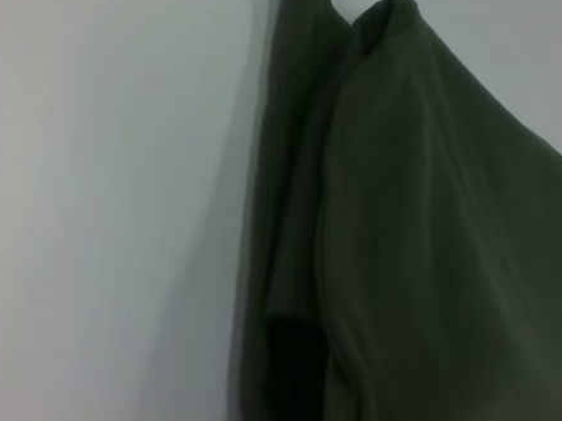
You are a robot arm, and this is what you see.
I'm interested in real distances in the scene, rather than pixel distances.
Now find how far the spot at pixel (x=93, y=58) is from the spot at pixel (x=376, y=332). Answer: 11 cm.
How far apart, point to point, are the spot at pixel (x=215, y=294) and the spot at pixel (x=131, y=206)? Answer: 3 cm.
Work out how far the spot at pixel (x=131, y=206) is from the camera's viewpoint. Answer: 21 cm.
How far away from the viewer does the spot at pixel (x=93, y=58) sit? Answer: 22 cm.
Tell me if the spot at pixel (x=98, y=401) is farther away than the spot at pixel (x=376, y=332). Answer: No.
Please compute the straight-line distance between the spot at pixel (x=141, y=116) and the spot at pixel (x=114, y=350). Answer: 7 cm.
